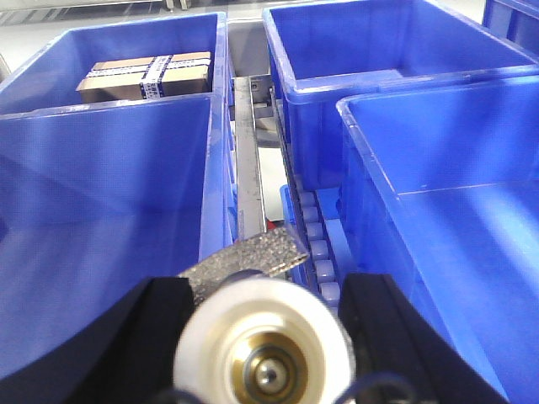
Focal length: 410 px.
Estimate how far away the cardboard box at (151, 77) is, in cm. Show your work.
Actual size ~ 23.9 cm
Endpoints: (79, 85), (207, 71)
Size in the image = sqrt((207 - 79)**2 + (85 - 71)**2) = 129 px
Depth = focal length * actual size / size in the image = 410 * 23.9 / 129 = 76.0 cm
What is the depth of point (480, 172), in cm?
57.3
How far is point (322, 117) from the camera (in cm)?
52.9
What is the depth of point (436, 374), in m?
0.072
